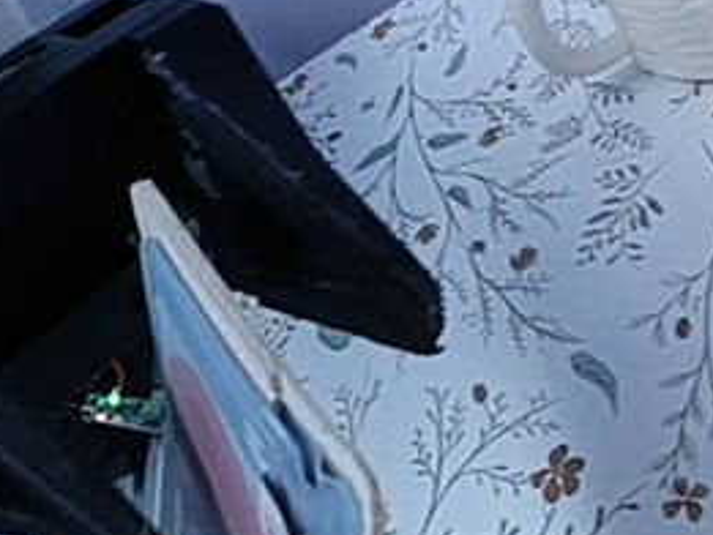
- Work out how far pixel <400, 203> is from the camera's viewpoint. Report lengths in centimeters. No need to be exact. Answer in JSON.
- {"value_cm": 43}
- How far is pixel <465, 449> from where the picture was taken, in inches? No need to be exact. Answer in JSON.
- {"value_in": 13}
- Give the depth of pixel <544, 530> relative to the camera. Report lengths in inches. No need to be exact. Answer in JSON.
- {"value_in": 11}
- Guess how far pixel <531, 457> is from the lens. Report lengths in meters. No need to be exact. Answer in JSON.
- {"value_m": 0.30}
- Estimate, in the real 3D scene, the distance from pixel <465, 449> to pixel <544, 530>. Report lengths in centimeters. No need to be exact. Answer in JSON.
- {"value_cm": 5}
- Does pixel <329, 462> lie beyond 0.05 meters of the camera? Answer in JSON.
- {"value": true}
